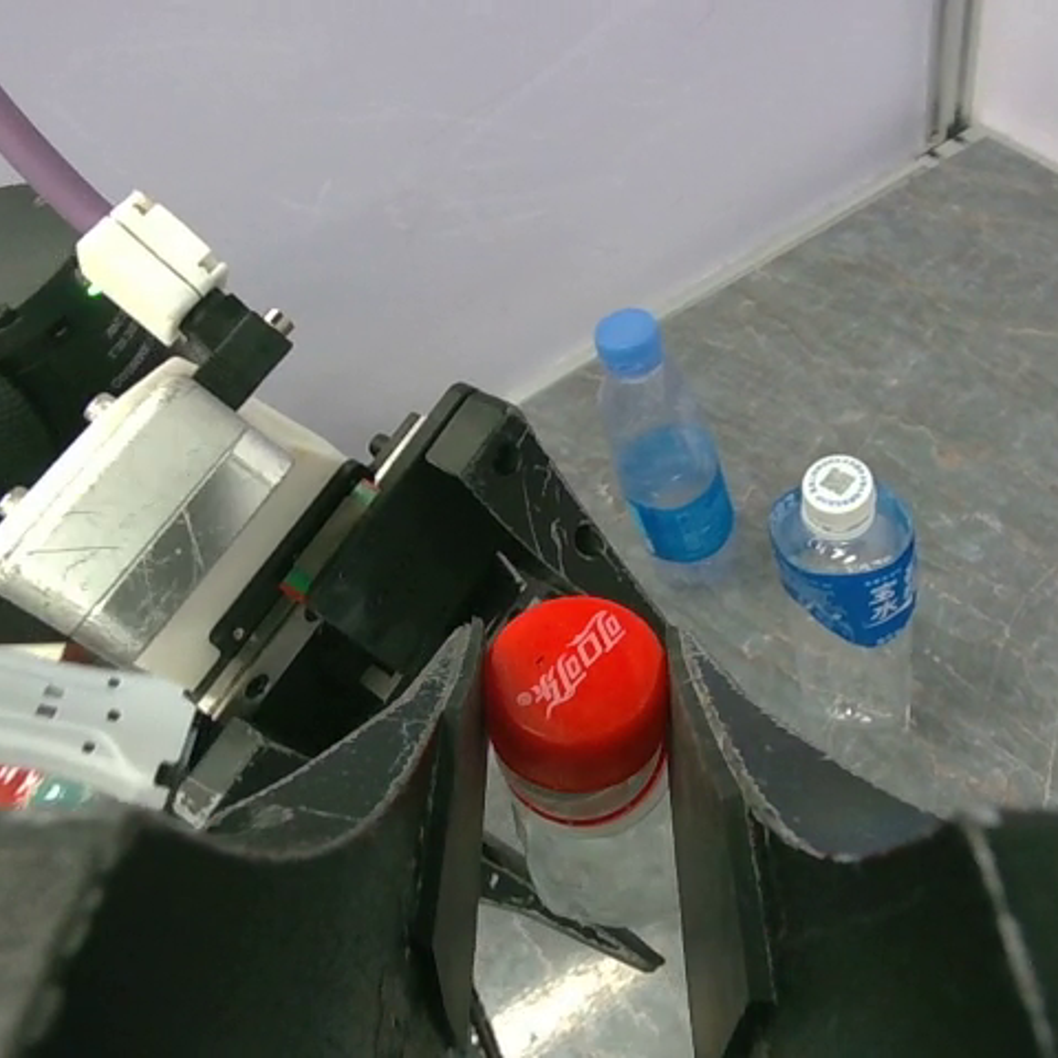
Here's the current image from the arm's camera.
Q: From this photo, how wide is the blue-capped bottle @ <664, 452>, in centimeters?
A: 5.4 cm wide.
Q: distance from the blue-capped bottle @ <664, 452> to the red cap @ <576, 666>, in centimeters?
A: My estimate is 35.7 cm.
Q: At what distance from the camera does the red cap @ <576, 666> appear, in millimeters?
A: About 131 mm.
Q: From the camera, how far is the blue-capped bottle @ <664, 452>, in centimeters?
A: About 48.0 cm from the camera.
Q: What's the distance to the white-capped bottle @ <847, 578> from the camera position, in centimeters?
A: I'd say 38.0 cm.
